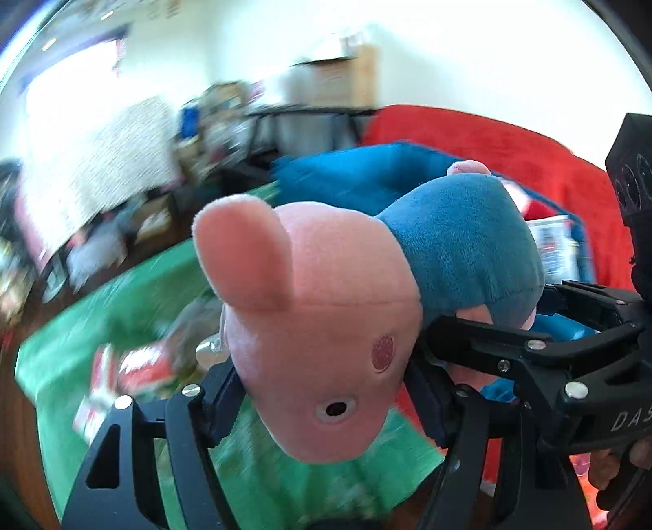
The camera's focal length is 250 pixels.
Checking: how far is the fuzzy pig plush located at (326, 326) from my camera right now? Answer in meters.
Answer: I'd estimate 0.074 m.
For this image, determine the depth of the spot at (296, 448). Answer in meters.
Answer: Somewhere near 0.092 m.
